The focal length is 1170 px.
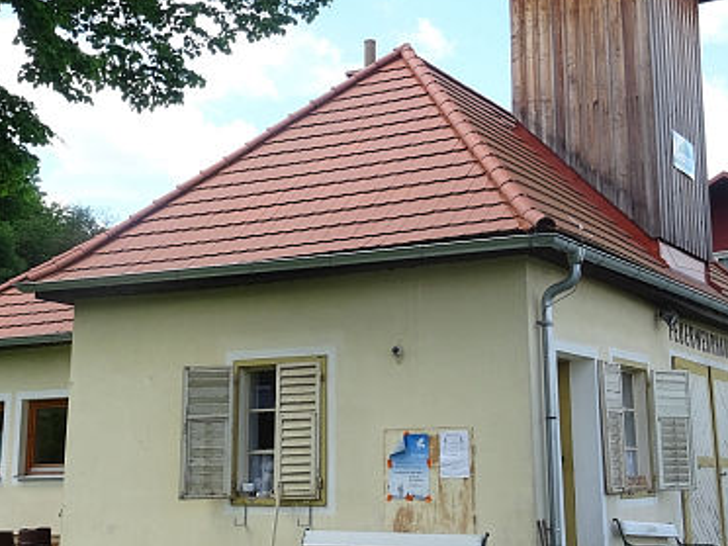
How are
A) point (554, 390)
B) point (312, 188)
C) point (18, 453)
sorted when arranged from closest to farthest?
point (554, 390) → point (312, 188) → point (18, 453)

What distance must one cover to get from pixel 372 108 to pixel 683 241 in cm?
483

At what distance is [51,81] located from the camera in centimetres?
913

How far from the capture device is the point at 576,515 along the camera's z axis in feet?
36.4

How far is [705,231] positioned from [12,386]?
9575mm

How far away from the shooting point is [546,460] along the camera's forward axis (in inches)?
387

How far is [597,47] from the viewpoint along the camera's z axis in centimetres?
1485

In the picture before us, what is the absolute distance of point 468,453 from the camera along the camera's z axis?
10050 mm

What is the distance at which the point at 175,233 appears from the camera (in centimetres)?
1219

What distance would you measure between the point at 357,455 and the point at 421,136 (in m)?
3.43

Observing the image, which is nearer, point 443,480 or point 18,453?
point 443,480

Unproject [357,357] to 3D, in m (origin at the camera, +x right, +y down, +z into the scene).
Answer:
(-0.06, 0.76, 10.71)

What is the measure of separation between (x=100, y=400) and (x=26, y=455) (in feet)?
10.9

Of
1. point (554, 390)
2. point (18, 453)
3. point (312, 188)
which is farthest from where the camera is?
point (18, 453)

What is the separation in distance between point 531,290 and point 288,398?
2.52 m

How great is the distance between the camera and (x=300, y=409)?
10852 millimetres

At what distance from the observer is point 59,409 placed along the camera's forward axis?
1483 centimetres

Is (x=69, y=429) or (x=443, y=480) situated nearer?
(x=443, y=480)

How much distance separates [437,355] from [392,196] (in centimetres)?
171

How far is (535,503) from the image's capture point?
971cm

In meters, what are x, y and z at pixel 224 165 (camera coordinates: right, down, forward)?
(-1.58, -1.22, 13.17)

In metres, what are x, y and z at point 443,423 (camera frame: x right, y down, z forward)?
(0.69, 1.30, 10.22)
